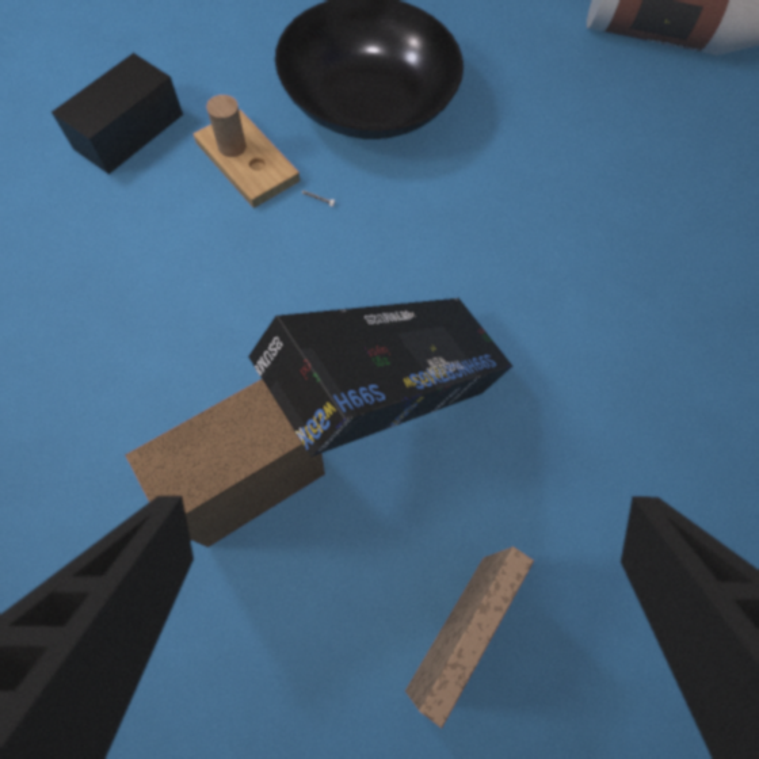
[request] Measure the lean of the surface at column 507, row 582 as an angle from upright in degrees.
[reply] 90°
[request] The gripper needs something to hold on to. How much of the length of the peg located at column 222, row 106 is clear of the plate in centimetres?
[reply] 4 centimeters
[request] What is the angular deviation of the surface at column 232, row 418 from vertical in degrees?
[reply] 90°
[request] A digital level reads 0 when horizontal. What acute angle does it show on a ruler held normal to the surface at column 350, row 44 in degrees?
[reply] 53°
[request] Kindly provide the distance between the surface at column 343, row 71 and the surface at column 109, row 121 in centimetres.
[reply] 20 centimeters
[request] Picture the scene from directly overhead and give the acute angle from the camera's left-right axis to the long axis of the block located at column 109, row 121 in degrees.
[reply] 53°
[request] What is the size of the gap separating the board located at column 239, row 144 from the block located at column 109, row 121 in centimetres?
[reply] 3 centimeters
